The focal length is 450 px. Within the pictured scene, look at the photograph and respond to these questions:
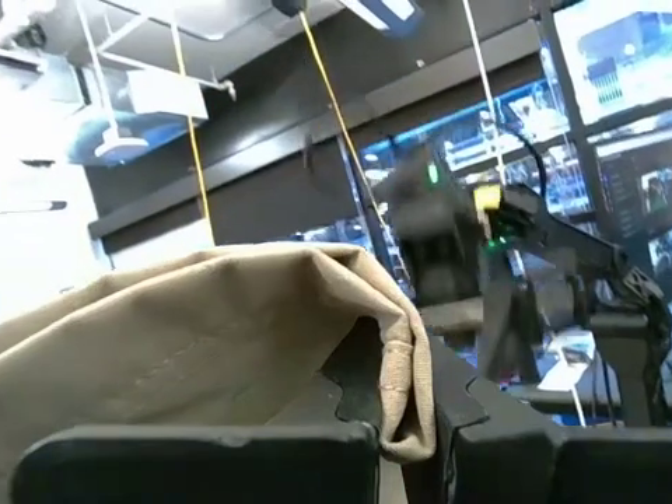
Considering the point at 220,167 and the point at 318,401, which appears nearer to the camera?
the point at 318,401

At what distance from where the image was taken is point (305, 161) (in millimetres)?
1858

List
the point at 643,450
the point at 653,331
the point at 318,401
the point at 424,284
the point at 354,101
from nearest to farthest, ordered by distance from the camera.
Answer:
1. the point at 643,450
2. the point at 318,401
3. the point at 424,284
4. the point at 653,331
5. the point at 354,101

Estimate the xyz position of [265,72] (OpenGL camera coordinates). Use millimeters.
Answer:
(-288, 736, -1865)

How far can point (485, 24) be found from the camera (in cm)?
161.1

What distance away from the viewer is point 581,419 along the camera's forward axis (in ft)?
3.032

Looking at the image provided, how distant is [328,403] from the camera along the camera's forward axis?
0.063m

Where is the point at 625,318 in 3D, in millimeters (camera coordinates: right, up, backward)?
(344, -79, -526)

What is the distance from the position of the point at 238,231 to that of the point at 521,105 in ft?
4.055

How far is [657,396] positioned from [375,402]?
2.020 ft

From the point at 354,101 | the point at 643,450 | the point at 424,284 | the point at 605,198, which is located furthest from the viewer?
the point at 354,101

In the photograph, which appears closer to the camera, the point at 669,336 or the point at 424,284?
the point at 424,284

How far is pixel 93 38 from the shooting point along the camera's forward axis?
1294 mm

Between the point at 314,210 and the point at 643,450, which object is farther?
the point at 314,210

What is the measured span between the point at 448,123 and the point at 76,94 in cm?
122.7

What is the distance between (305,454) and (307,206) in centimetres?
186.0

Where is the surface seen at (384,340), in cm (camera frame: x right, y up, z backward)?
(0.9, -1.7, -8.7)

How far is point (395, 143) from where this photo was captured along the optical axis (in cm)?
176.1

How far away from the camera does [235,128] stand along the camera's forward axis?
1.932 meters

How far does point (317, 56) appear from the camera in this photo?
5.878 feet

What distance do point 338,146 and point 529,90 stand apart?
2.404 feet

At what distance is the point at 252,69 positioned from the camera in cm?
188.0

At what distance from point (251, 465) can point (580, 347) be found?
4.418ft
